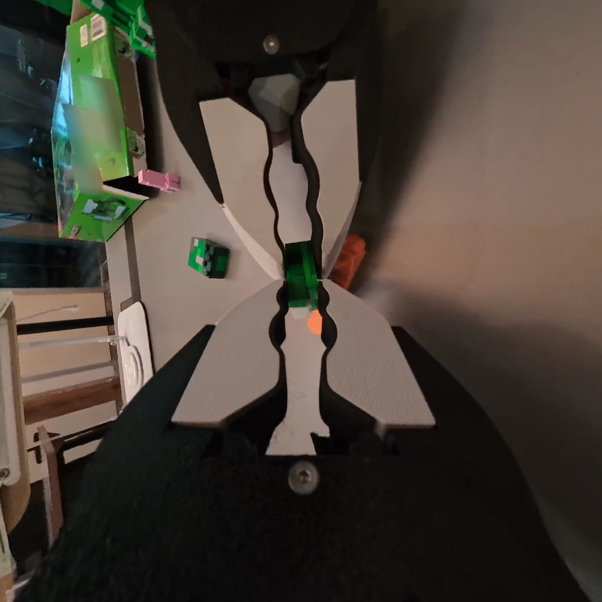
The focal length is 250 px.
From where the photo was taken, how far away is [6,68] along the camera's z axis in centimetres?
226.8

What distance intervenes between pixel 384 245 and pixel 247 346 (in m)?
0.107

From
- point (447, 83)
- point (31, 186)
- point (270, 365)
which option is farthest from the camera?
point (31, 186)

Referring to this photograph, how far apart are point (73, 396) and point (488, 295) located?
265.8 cm

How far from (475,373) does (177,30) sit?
0.638 feet

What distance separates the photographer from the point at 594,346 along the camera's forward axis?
99mm

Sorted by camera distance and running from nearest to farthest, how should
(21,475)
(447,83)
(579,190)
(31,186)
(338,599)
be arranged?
(338,599), (579,190), (447,83), (21,475), (31,186)

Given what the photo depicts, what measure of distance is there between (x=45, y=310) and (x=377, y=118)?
3.986 m

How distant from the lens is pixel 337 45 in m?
0.105

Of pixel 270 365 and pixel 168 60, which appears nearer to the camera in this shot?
pixel 270 365

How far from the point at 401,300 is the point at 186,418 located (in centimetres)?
12.5

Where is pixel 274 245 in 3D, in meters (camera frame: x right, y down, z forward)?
(-0.014, -0.029, 0.133)

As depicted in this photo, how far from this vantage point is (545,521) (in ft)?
0.365

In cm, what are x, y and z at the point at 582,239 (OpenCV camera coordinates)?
(11.0, -2.4, 10.0)

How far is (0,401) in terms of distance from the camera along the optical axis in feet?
1.050

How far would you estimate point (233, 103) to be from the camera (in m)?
0.108

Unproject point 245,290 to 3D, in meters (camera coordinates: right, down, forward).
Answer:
(-0.053, -0.010, 0.244)

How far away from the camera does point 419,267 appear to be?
0.460ft

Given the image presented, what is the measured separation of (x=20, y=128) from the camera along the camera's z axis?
245.2 centimetres

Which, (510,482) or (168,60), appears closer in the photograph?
(510,482)

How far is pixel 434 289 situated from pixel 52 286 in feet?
13.780

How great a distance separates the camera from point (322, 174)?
12.2 centimetres

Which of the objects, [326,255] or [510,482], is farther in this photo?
[326,255]
